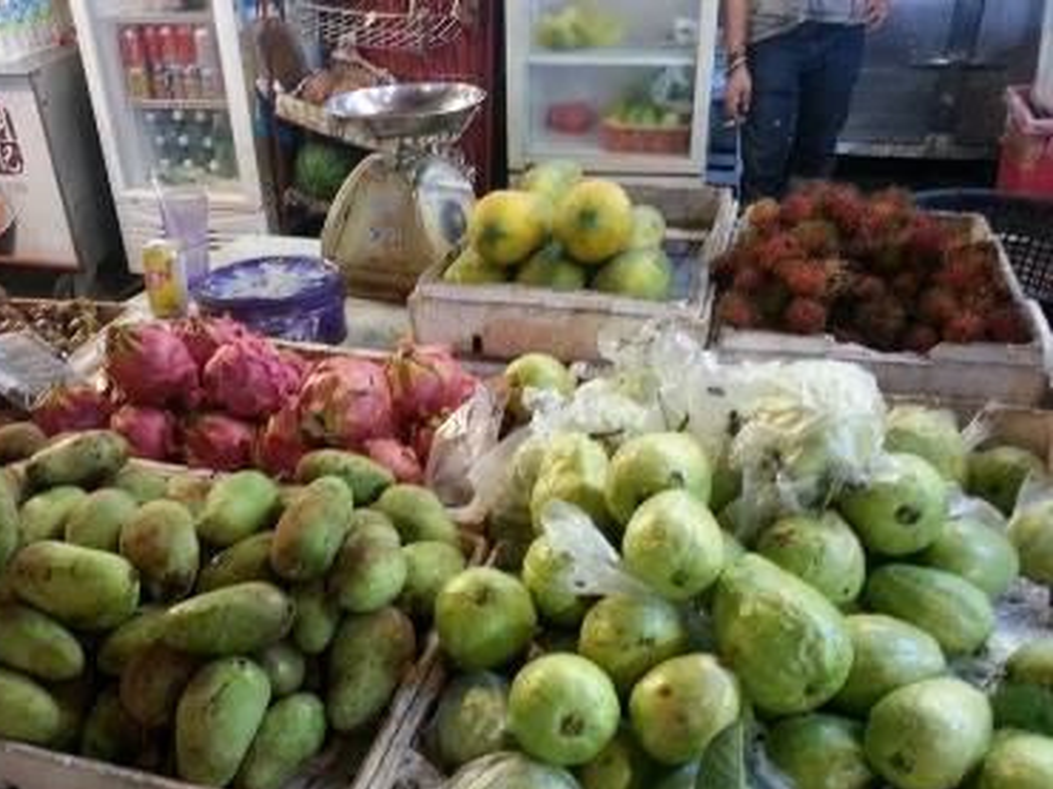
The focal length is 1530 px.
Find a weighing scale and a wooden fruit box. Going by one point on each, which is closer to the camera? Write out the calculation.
Weighing scale: pixel (399, 186), depth: about 233.9 cm
Wooden fruit box: pixel (584, 309), depth: about 202.0 cm
Compare the depths: 202.0 < 233.9
Answer: wooden fruit box
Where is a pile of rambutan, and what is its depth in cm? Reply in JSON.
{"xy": [863, 274], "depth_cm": 199.5}
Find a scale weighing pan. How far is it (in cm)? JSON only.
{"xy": [411, 109], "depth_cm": 242.3}
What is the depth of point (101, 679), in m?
1.54
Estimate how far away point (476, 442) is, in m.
1.77
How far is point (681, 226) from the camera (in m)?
2.41
